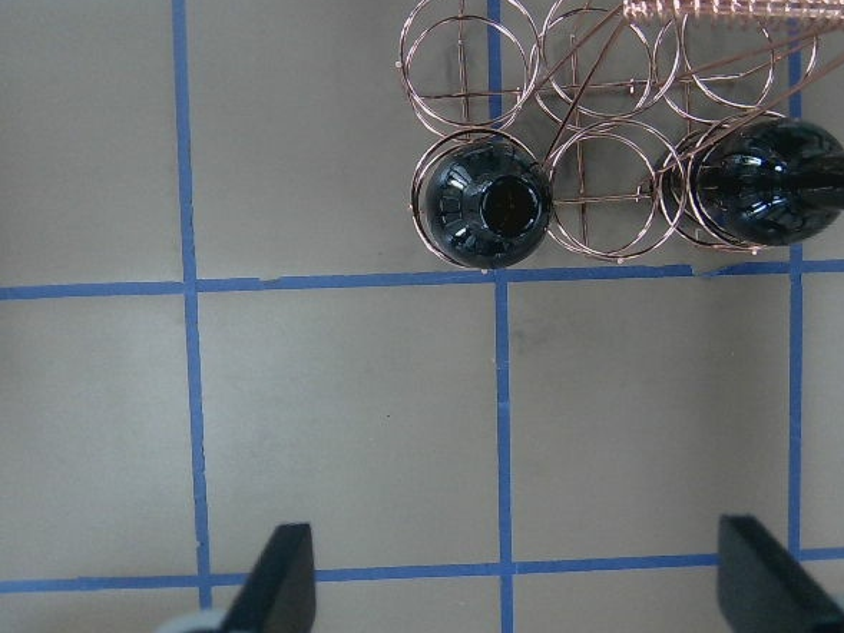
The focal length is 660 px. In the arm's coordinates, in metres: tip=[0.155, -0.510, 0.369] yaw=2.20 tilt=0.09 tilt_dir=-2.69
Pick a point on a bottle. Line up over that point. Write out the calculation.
Bottle: at (489, 189)
Going straight down, the gripper lands at: (471, 360)
Offset right in the picture ≈ 0.001 m
Offset up in the picture ≈ 0.098 m
Picture right, in the arm's axes = (cos(yaw), sin(yaw)) = (cos(2.20), sin(2.20)) = (-0.589, 0.808)
Picture up, in the arm's axes = (-sin(yaw), cos(yaw)) = (-0.808, -0.589)
Move = offset right * picture right + offset up * picture up = 0.001 * (-0.589, 0.808) + 0.098 * (-0.808, -0.589) = (-0.080, -0.057) m
New position = tip + move = (0.155, -0.510) + (-0.080, -0.057) = (0.075, -0.567) m
Length of the move = sqrt((-0.080)^2 + (-0.057)^2) = 0.098 m
Already lined up (within 0.02 m)? 0.098 >= 0.02, so no
